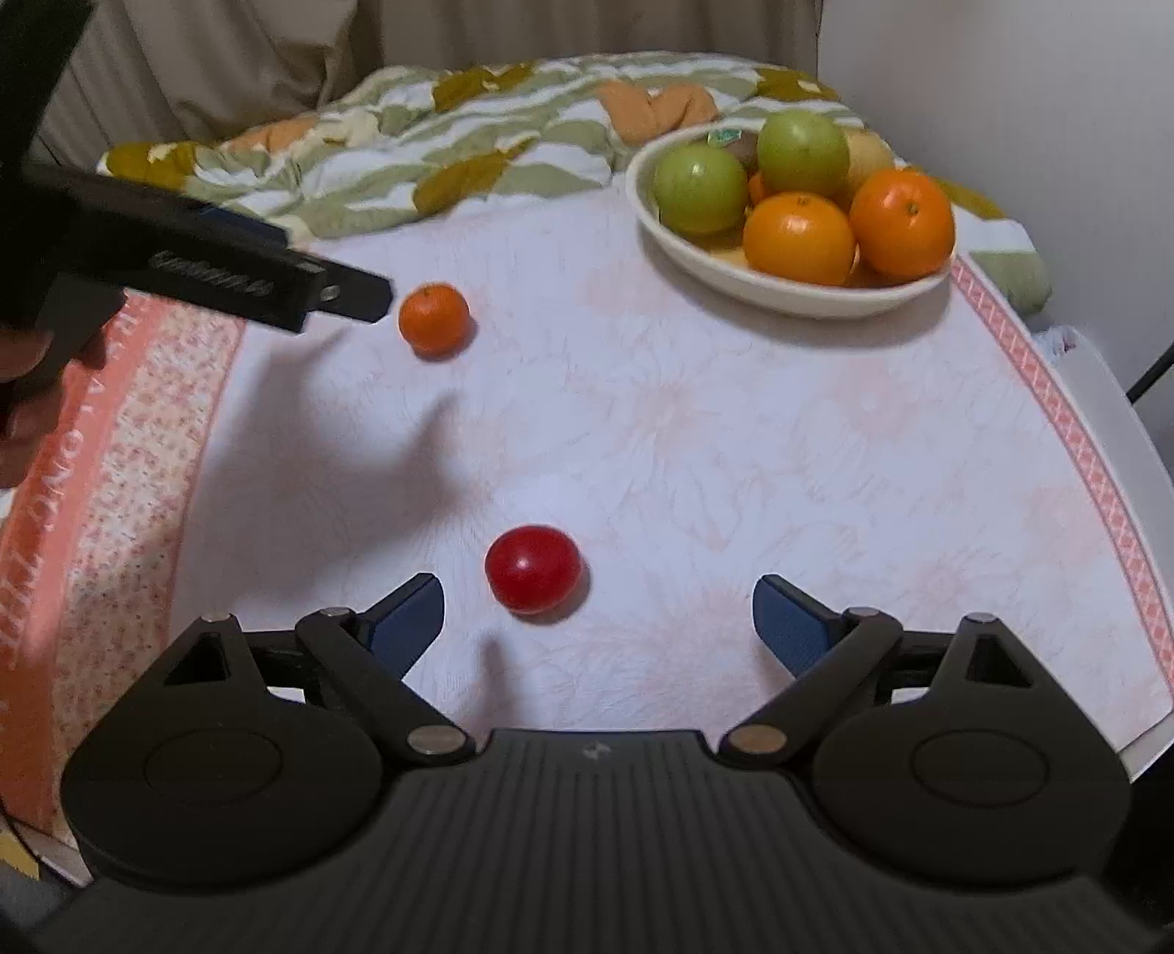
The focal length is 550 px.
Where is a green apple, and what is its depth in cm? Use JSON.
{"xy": [698, 183], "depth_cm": 26.8}
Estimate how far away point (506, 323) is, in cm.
27.8
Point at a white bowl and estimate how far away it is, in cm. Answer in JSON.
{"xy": [772, 293], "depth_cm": 23.8}
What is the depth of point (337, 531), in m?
0.22
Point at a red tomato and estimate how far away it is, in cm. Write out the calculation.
Location: (532, 564)
Edge pixels: (490, 584), (578, 552)
Apparent size = √((578 − 490)² + (584 − 552)²) = 94 px
Physical size ≈ 3.2 cm
Depth = focal length × physical size / apparent size = 550 × 3.2 / 94 = 18.7 cm
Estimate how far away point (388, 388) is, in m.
0.26
